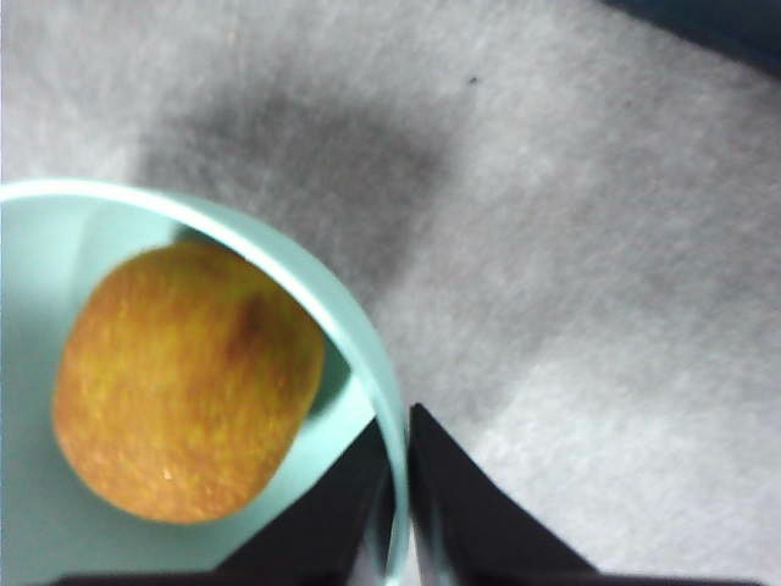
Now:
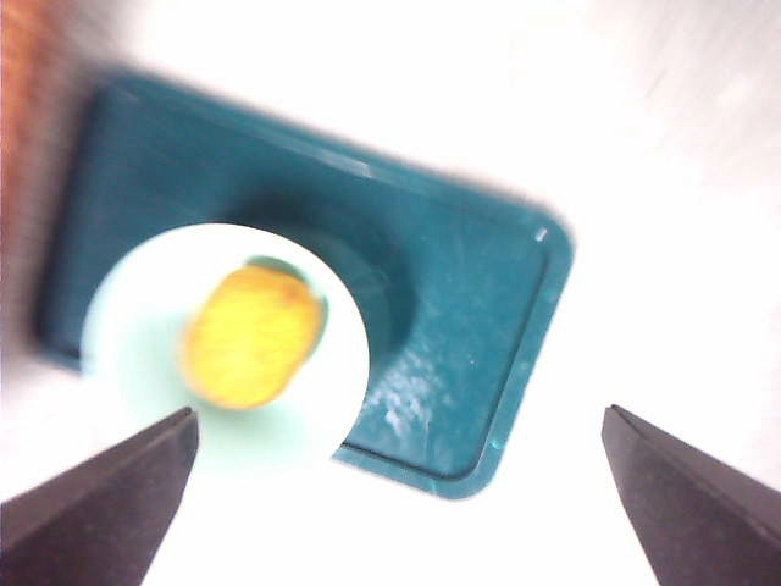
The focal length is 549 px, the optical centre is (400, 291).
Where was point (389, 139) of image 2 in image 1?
out of view
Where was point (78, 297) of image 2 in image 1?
out of view
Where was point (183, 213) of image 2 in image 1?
out of view
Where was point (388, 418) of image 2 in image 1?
out of view
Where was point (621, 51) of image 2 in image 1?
out of view
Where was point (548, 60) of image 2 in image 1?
out of view
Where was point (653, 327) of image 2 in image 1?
out of view
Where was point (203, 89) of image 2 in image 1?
out of view
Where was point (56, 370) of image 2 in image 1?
out of view
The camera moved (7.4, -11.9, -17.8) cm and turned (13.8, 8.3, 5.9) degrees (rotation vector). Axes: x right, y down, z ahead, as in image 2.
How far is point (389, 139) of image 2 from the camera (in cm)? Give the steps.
In image 1: out of view, so can't triangulate
Estimated depth ≈ 29.2 cm
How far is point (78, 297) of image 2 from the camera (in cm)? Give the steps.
In image 1: out of view, so can't triangulate
Estimated depth ≈ 30.4 cm
